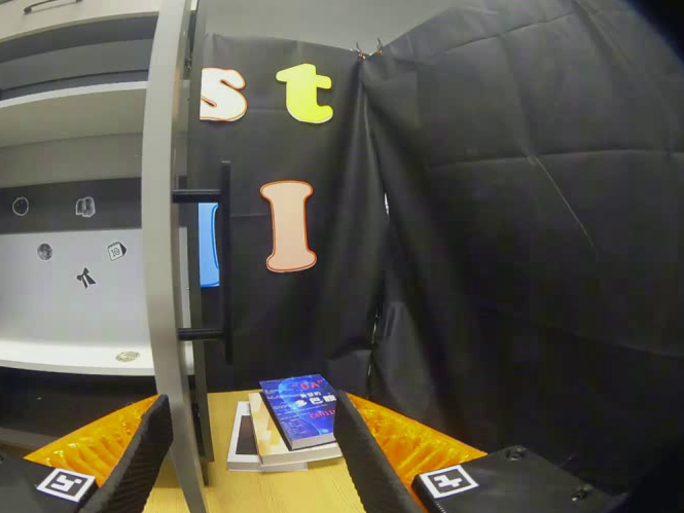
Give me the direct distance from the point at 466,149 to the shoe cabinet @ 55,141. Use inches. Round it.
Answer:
36 in
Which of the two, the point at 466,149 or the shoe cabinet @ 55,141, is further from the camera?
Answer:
The point at 466,149
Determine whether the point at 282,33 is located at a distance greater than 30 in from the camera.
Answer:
Yes
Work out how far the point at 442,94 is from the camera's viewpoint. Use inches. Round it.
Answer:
31 in
